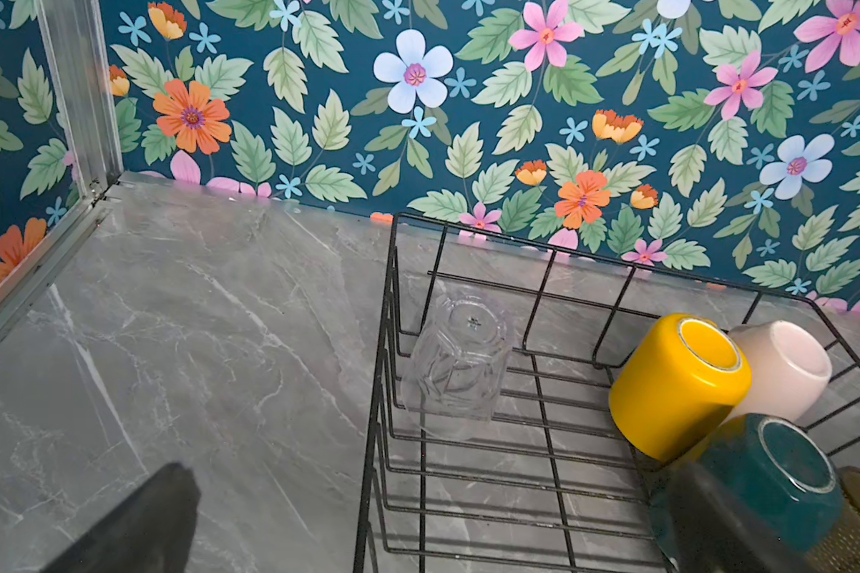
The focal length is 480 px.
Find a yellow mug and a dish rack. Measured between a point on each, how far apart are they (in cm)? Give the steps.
Yellow mug: pixel (683, 383), depth: about 37.3 cm
Dish rack: pixel (506, 546), depth: about 35.9 cm
Offset in the image plane: about 17.8 cm
Depth offset = 37.3 - 35.9 = 1.4 cm
Distance = sqrt(offset in the image plane^2 + depth offset^2) = sqrt(17.8^2 + 1.4^2) = 17.9 cm
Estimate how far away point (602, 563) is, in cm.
36.7
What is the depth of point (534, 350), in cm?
51.5
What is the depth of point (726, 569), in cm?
7.6
